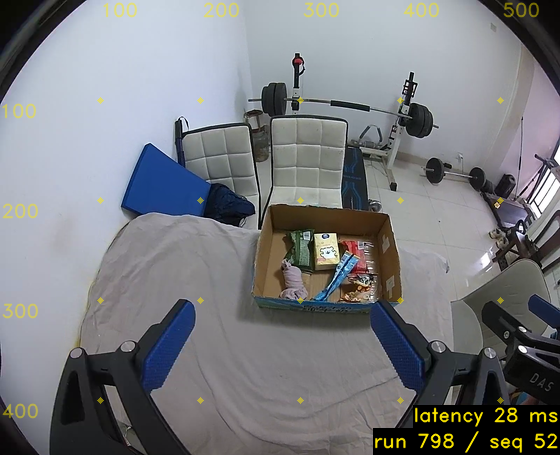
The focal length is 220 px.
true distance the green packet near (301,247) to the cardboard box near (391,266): 24 cm
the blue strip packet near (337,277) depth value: 50 cm
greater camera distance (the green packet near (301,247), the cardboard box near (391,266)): The green packet
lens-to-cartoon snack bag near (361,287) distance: 52 cm
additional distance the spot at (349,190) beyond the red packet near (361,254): 109 cm
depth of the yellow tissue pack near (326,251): 54 cm
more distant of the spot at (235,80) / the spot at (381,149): The spot at (381,149)
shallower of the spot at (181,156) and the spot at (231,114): The spot at (181,156)
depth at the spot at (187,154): 115 cm
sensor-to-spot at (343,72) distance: 153 cm
